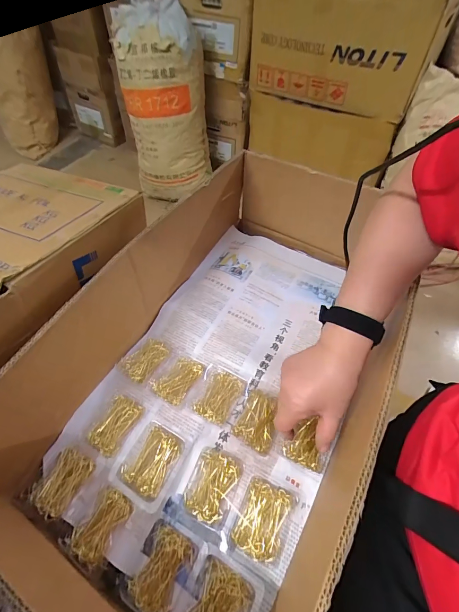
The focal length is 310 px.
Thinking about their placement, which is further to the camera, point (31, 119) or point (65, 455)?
point (31, 119)

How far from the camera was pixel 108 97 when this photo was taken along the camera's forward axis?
1.846 metres

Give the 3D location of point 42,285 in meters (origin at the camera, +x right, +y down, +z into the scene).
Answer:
(-0.262, -0.029, 0.432)

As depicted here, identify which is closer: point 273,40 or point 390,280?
point 390,280

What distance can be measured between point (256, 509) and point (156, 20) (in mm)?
1499

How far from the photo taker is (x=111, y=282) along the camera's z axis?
398 mm

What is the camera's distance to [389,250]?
0.325m

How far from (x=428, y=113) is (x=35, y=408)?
4.794 ft

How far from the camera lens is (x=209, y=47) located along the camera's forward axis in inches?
52.37

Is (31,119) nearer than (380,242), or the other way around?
(380,242)

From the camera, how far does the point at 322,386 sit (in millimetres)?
348

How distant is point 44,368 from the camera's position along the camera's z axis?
1.119ft

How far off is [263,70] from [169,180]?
24.44 inches

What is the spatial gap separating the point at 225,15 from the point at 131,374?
4.873 feet

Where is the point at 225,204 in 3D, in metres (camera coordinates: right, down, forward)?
(-0.007, -0.194, 0.593)

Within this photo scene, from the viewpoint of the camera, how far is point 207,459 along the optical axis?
40.8cm

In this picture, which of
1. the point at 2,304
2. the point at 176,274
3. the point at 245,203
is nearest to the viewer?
the point at 2,304

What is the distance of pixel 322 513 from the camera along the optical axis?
368mm

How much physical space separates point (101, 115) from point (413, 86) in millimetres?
1793

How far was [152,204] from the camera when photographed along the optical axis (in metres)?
1.662

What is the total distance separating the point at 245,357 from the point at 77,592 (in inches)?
12.48

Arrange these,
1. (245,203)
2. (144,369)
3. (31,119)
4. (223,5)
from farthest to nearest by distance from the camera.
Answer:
1. (31,119)
2. (223,5)
3. (245,203)
4. (144,369)

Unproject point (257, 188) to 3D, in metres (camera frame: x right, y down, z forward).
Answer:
(0.053, -0.222, 0.588)
